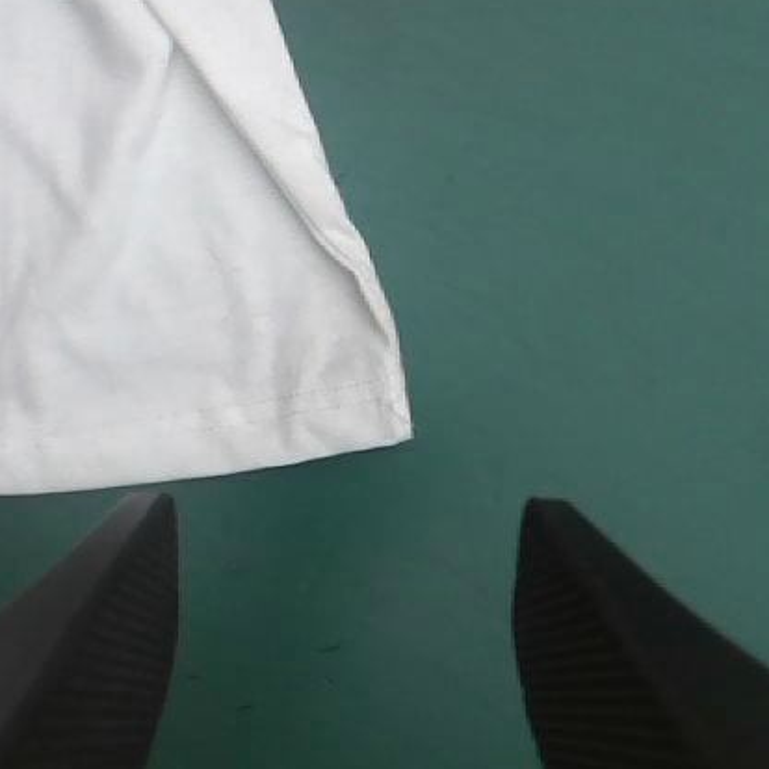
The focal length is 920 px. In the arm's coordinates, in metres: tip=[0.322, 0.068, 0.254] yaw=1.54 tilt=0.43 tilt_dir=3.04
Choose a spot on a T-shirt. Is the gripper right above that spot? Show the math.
T-shirt: at (26, 251)
Going straight down, the gripper lands at: (323, 460)
Gap right in the picture ≈ -0.096 m
Gap up in the picture ≈ 0.065 m
Picture right, in the arm's axes = (cos(yaw), sin(yaw)) = (cos(1.54), sin(1.54)) = (0.031, 1.000)
Picture up, in the arm's axes = (-sin(yaw), cos(yaw)) = (-1.000, 0.031)
Move = gap right × picture right + gap up × picture up = -0.096 × (0.031, 1.000) + 0.065 × (-1.000, 0.031) = (-0.068, -0.094) m
Goal = tip + move = (0.322, 0.068) + (-0.068, -0.094) = (0.254, -0.026) m
Length of the move = √((-0.068)² + (-0.094)²) = 0.116 m
Lined up (within 0.02 m)? 0.116 ≥ 0.02, so no
